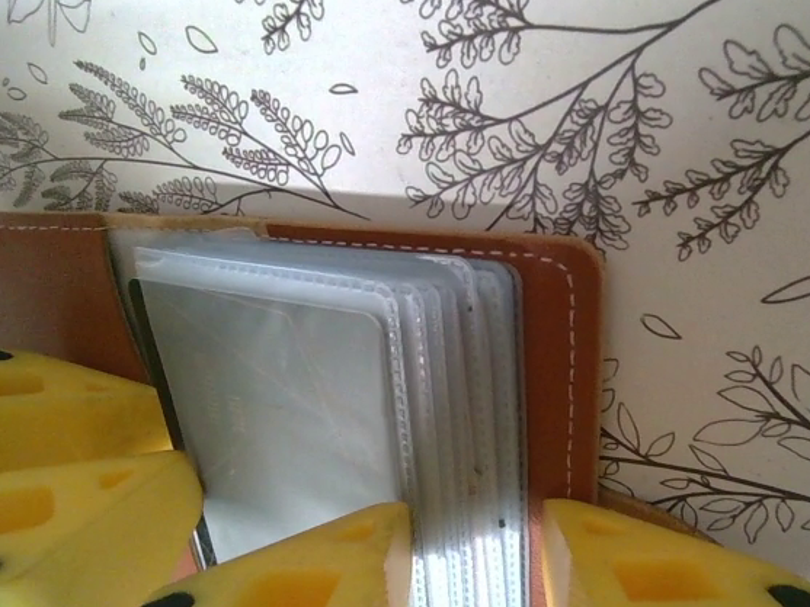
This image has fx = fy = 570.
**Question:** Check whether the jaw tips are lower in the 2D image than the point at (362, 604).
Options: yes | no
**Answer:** no

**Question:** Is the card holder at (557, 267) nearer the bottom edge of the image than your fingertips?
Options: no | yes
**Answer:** no

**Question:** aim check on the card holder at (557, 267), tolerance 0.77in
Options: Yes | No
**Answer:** No

